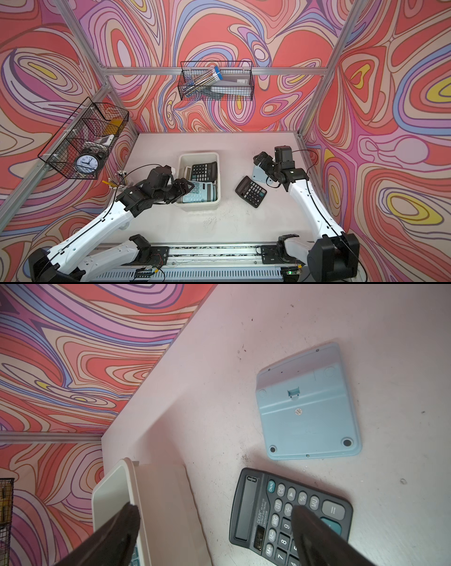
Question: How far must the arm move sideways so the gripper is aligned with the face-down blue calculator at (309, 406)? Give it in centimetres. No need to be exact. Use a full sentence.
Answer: The arm's lateral step to align the jaws with the face-down blue calculator at (309, 406) is 13 centimetres right.

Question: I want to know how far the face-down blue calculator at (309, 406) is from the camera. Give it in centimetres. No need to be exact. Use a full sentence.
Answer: The estimated depth of the face-down blue calculator at (309, 406) from the camera is 22 centimetres.

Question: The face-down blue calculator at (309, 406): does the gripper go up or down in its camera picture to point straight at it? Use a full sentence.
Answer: Judging by the wrist camera, the tool tip reaches alignment with the face-down blue calculator at (309, 406) by moving up.

